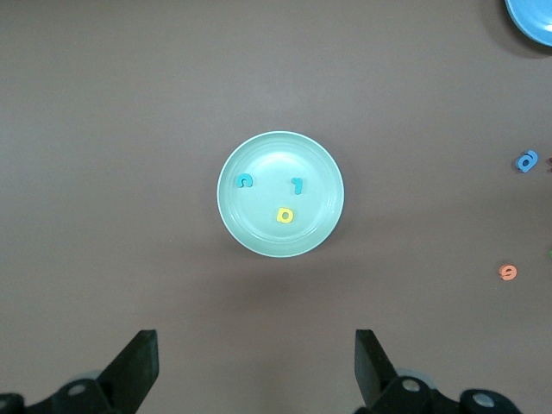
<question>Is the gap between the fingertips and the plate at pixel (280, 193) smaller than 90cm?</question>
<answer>yes</answer>
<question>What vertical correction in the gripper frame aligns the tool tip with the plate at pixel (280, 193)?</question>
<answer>up: 5.7cm</answer>
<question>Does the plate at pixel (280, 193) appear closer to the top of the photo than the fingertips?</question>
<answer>yes</answer>
